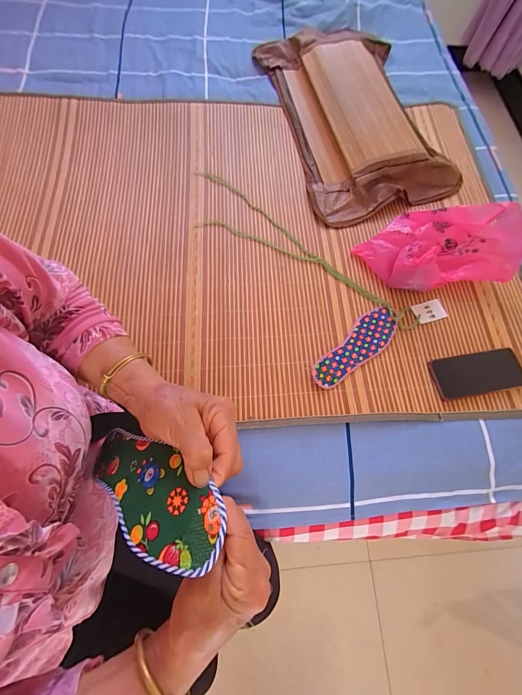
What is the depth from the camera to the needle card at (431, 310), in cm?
57.5
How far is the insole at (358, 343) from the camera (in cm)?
53.7
